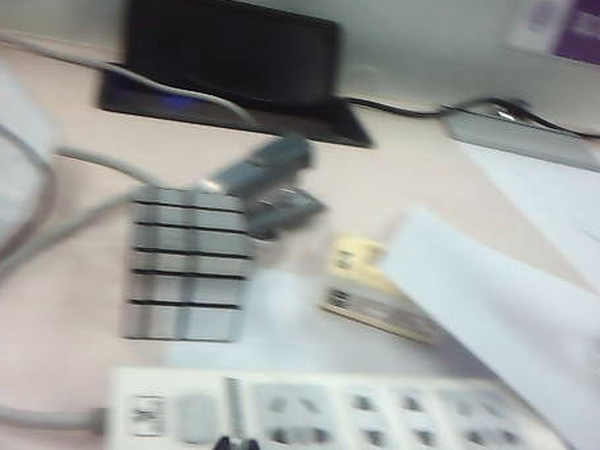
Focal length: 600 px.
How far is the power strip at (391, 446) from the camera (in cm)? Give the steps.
Physical span ≈ 19.4 cm
Endpoints: (107, 446), (563, 446)
Apparent span = 563 - 107 = 456 px
Distance from the camera = focal length × physical span / apparent span = 600 × 19.4 / 456 = 25.5 cm
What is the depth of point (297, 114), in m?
0.623
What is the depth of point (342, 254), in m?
0.365
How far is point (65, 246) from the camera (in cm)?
35.6
